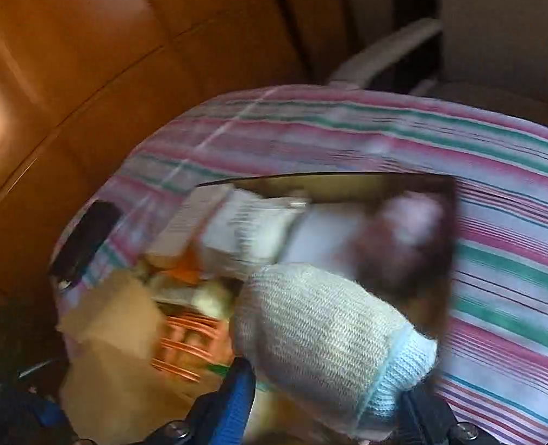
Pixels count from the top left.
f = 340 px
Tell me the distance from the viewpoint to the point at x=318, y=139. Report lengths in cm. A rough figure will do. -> Roughly 42 centimeters.
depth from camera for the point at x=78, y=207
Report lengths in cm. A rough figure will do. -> Estimated at 75 centimeters.
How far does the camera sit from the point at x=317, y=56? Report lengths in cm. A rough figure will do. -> Approximately 111 centimeters.
